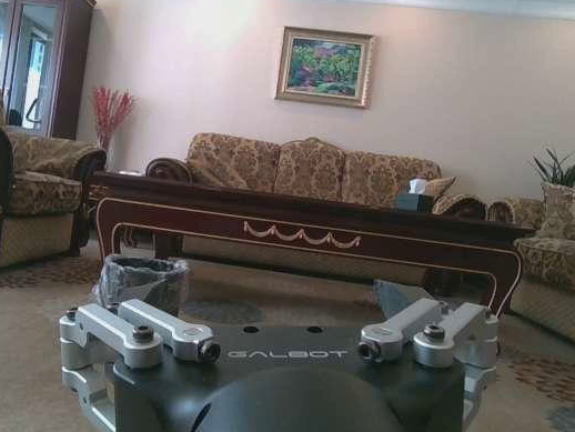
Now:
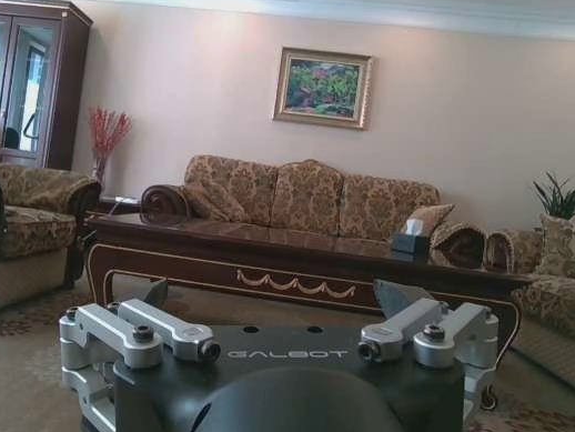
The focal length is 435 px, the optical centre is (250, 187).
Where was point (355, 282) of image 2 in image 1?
[361, 233]
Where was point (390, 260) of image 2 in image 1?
[394, 209]
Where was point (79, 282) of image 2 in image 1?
[85, 249]
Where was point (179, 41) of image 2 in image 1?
[181, 21]
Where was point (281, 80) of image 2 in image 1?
[283, 60]
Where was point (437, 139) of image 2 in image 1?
[438, 117]
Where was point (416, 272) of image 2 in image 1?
[419, 223]
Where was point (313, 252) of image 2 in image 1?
[319, 202]
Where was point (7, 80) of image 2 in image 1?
[10, 61]
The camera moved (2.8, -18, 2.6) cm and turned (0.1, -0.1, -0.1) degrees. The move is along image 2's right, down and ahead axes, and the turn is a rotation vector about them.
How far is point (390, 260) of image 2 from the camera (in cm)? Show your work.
Match in image 1: (394, 209)
Lens distortion: small
Corrected for the turn = (394, 209) rotated by (-0.1, 0.1, 0.1) degrees = (395, 210)
Shift in y = 210 - 260 = -50 px
Pixels from centre = 210 - 187 = 23 px
Depth = (focal length * move down - pixels from centre * move ahead) / shift = (435 * (-18) - 23 * 2.6) / (-50) = (-7830 - 59.8) / (-50) = -7889.8 / (-50) = 157.8 cm
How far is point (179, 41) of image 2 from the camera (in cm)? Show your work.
Match in image 1: (181, 21)
Lens distortion: small
Corrected for the turn = (181, 21) rotated by (-0.1, 0.1, 0.1) degrees = (182, 22)
Shift in y = 22 - 41 = -19 px
Pixels from centre = 22 - 187 = -165 px
Depth = (focal length * move down - pixels from centre * move ahead) / shift = (435 * (-18) - (-165) * 2.6) / (-19) = (-7830 - (-429)) / (-19) = -7401 / (-19) = 389.5 cm
